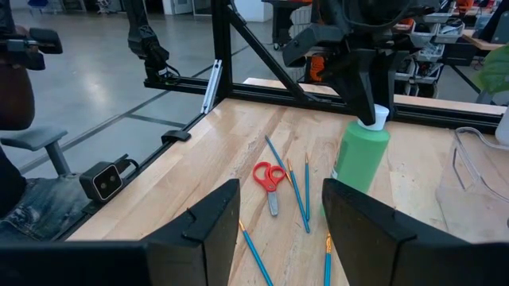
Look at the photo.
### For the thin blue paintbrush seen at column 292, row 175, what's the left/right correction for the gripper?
right 5.3cm

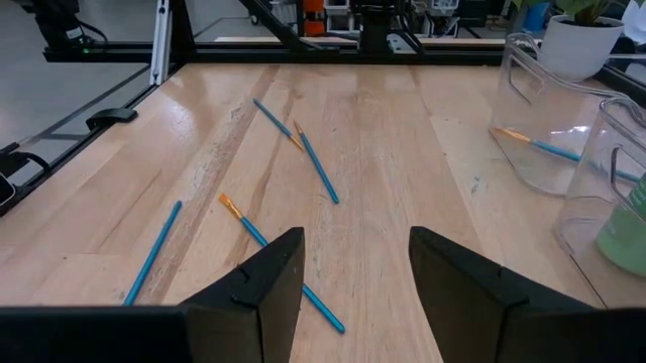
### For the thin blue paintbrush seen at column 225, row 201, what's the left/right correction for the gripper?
left 10.5cm

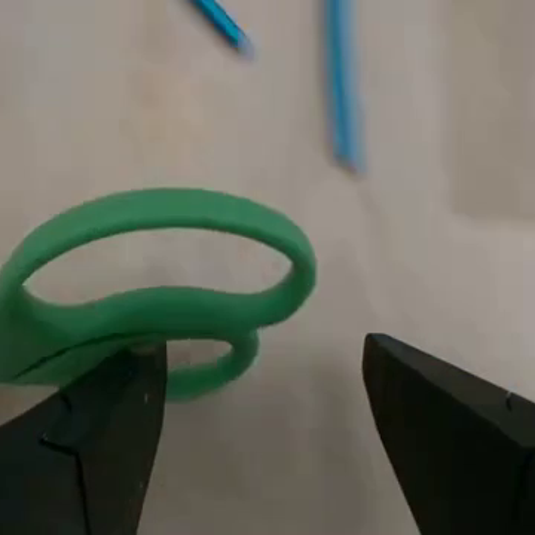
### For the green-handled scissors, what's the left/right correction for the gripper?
left 4.4cm

